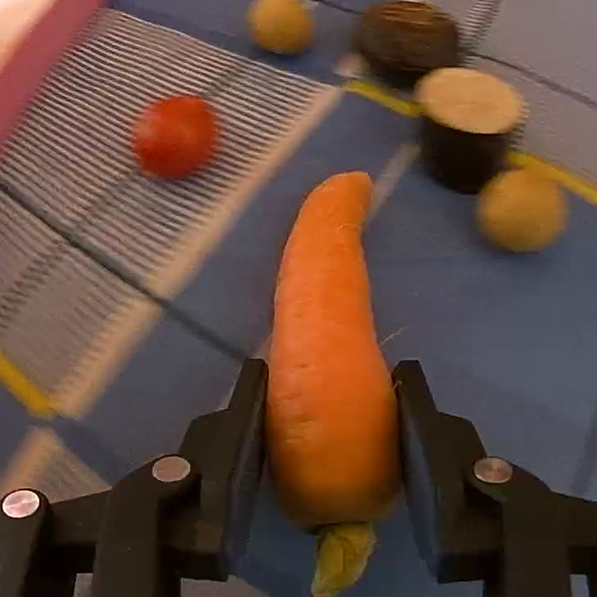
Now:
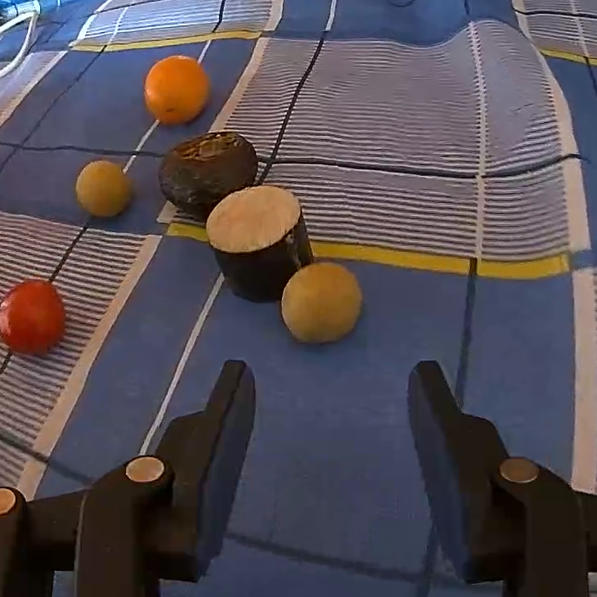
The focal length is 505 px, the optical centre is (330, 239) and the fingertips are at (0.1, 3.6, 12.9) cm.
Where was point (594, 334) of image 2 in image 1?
out of view
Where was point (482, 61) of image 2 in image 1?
out of view
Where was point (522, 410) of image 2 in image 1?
out of view
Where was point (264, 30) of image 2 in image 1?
out of view
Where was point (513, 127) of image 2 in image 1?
out of view
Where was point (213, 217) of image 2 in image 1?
[425, 85]
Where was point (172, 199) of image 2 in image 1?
[368, 54]
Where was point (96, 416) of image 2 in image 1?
[240, 267]
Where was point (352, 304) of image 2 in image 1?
[552, 221]
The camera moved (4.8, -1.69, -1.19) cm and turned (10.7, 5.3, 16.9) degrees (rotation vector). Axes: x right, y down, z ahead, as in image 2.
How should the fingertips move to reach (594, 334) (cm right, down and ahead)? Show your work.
Match in image 1: out of view, so can't triangulate
Depth ~ 14.9 cm
Right of the camera ~ 8.8 cm
Down from the camera ~ 3.1 cm
Offset = (right, down, depth) - fingertips = (8.8, 3.1, 14.9) - (0.1, 3.6, 12.9) = (8.7, -0.5, 2.0) cm
Is that point where the fingertips would close? no
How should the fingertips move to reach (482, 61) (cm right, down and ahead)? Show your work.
Match in image 1: out of view, so can't triangulate
Depth ~ 24.4 cm
Right of the camera ~ 7.9 cm
Down from the camera ~ -9.3 cm
Offset = (right, down, depth) - fingertips = (7.9, -9.3, 24.4) - (0.1, 3.6, 12.9) = (7.8, -12.9, 11.5) cm
Is that point where the fingertips would close? no
